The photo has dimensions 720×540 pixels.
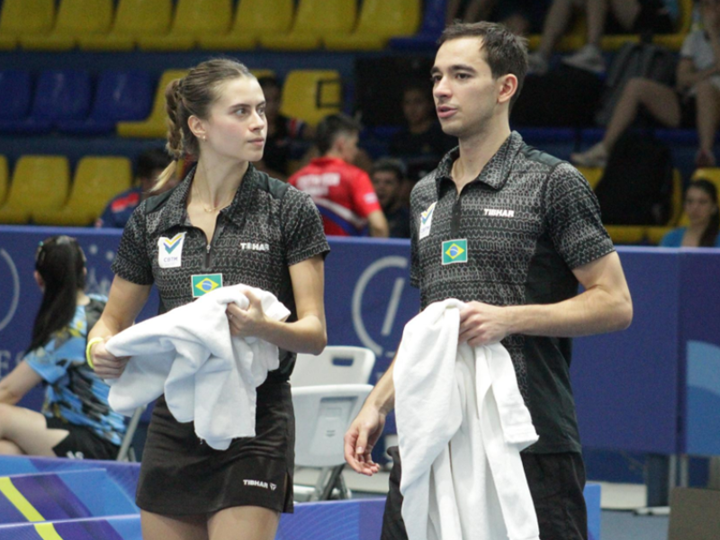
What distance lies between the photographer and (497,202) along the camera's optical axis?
17.4 ft

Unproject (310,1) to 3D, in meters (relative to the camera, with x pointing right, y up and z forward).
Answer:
(-0.40, 2.13, 20.18)

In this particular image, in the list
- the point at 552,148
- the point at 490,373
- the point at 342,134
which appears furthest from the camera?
the point at 552,148

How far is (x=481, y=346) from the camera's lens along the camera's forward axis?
16.8ft

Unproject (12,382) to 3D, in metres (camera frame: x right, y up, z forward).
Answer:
(-1.45, -0.47, 10.57)

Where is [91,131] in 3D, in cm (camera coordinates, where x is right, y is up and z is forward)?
(-220, 113, 2082)

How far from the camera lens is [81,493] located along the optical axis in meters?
8.97

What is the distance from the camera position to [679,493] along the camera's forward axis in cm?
792

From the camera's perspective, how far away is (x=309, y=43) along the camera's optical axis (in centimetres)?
1964

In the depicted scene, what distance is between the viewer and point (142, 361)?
572 cm

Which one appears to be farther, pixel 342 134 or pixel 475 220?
pixel 342 134

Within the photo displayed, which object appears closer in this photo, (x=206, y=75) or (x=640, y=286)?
(x=206, y=75)

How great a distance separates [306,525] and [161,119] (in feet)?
38.9

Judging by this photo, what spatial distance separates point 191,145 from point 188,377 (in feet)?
2.67

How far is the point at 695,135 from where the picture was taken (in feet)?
54.6

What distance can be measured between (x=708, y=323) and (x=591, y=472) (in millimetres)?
2604

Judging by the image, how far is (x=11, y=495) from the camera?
8.67 meters

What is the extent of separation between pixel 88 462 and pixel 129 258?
10.6 feet

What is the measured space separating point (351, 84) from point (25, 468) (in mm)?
10223

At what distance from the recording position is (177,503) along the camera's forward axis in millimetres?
5749

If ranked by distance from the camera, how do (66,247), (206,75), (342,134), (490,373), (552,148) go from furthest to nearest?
(552,148), (342,134), (66,247), (206,75), (490,373)

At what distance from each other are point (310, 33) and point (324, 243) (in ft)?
45.6
